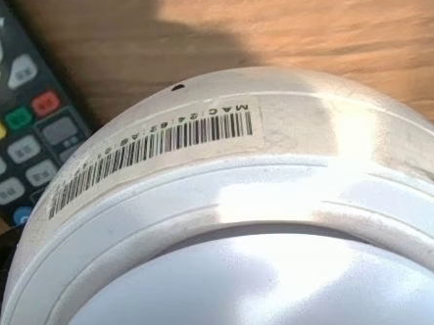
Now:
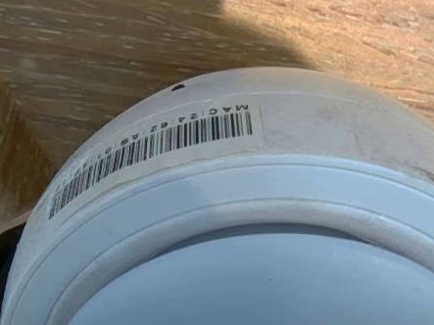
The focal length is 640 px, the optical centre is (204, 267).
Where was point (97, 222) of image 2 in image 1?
moved
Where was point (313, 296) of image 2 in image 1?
moved
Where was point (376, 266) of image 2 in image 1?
moved
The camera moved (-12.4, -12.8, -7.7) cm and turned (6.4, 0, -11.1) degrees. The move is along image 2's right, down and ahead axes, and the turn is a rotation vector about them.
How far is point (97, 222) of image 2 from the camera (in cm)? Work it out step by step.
In image 1: it moved, so can't triangulate
Depth ≈ 7.5 cm
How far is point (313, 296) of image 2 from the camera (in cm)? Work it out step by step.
In image 1: it moved, so can't triangulate
Depth ≈ 7.5 cm
